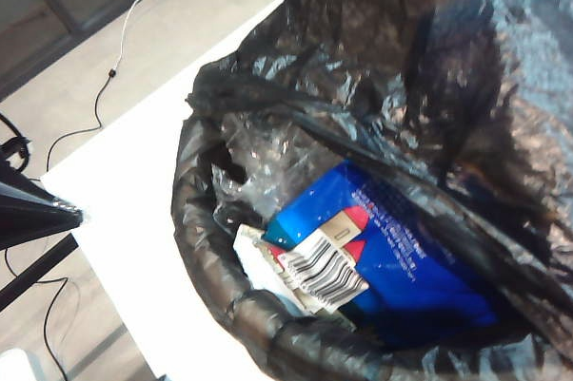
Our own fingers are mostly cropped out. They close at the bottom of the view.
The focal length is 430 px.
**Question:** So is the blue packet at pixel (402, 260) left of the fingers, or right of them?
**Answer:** right

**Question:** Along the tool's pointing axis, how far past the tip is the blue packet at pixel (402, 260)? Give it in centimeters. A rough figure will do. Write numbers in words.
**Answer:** eight centimetres

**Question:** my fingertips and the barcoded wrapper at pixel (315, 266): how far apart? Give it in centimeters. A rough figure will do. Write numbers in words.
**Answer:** nine centimetres

